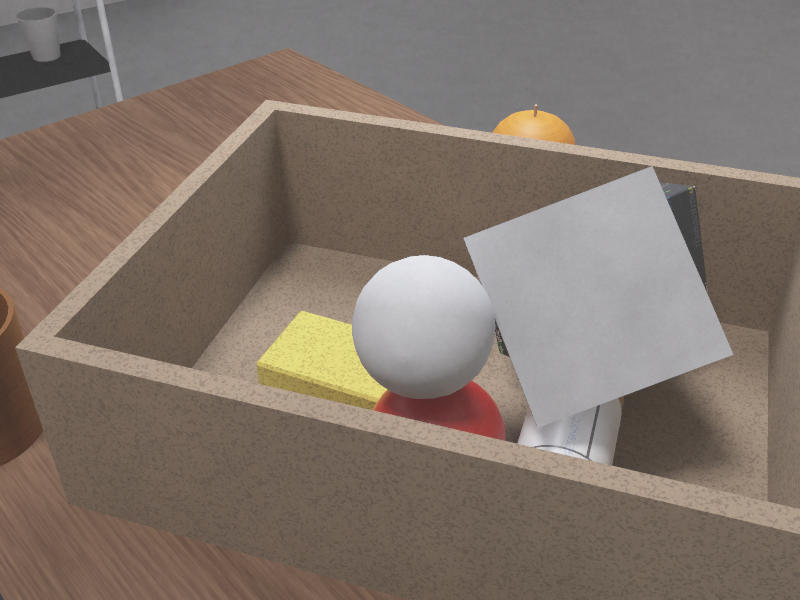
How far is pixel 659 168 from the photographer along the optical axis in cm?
60.1

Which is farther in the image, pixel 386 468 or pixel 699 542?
pixel 386 468

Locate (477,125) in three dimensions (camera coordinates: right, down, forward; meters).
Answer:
(0.192, -0.432, 2.249)

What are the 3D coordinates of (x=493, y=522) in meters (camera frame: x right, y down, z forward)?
(0.043, 0.103, 0.420)

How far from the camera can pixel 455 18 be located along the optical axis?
9.262 feet

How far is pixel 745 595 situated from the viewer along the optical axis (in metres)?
0.395

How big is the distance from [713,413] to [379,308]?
0.262 meters

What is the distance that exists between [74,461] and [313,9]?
2.594m

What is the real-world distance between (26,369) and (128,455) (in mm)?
69

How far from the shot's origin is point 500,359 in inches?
24.60

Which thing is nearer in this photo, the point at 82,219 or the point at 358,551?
the point at 358,551

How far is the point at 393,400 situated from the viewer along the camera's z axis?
493 mm

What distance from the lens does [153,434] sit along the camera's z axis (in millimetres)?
463

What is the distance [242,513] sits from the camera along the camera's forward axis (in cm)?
47.9

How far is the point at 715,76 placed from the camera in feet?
8.128

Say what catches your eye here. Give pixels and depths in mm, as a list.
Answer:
- tile (597, 297): 474 mm

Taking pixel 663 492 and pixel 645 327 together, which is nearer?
pixel 663 492

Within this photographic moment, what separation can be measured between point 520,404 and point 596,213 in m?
0.160
